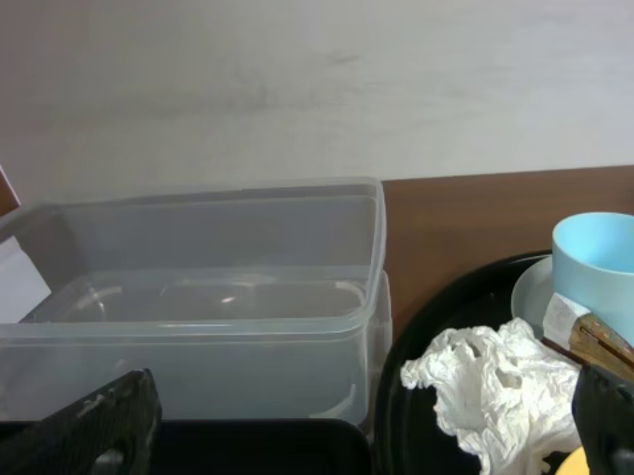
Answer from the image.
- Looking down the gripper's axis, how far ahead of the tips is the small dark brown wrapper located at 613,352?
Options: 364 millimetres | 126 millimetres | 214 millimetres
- 126 millimetres
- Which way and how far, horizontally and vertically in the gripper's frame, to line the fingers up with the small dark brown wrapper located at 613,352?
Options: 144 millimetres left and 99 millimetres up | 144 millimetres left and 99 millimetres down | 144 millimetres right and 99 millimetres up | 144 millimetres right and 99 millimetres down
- 144 millimetres right and 99 millimetres down
